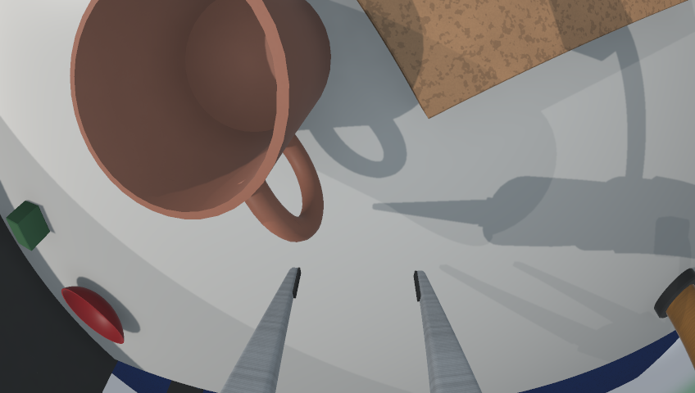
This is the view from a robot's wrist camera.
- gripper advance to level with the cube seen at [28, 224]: 35 millimeters
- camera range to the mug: 142 millimeters
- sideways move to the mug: Left 87 millimeters
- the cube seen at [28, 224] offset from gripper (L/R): Left 382 millimeters
